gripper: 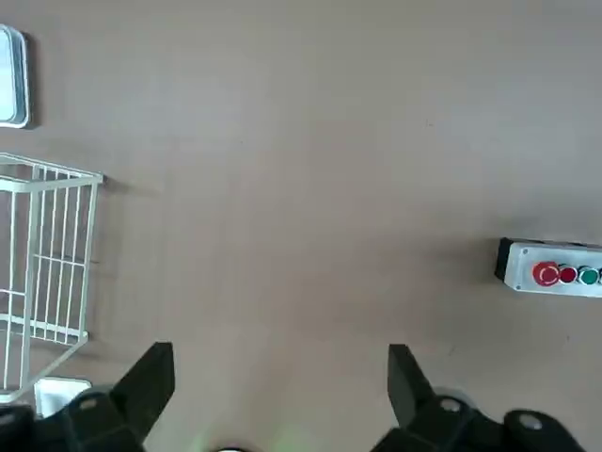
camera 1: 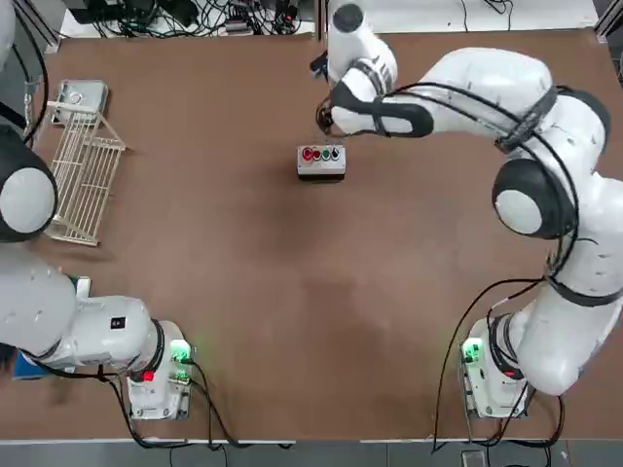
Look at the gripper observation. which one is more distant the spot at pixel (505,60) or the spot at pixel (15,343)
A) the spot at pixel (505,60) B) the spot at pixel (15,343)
B) the spot at pixel (15,343)
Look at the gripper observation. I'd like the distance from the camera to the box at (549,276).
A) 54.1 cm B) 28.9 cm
A) 54.1 cm
